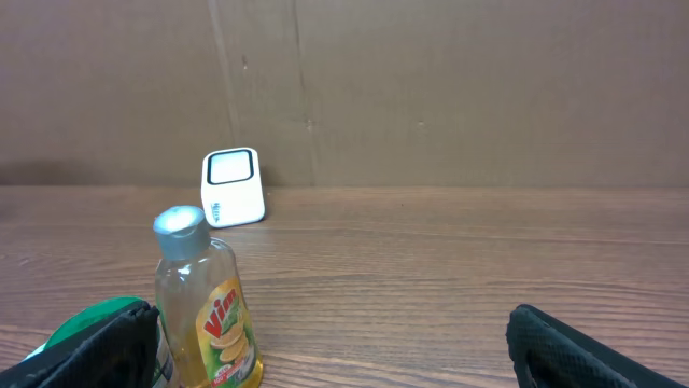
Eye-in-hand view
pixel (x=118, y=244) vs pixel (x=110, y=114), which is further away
Pixel (x=110, y=114)
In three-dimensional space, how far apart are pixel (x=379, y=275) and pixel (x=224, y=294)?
211 millimeters
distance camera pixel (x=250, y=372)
272 millimeters
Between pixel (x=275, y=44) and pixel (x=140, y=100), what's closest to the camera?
Pixel (x=275, y=44)
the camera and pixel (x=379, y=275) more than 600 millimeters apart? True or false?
False
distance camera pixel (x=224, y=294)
237 millimeters
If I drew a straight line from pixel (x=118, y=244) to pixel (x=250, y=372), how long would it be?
364 millimeters
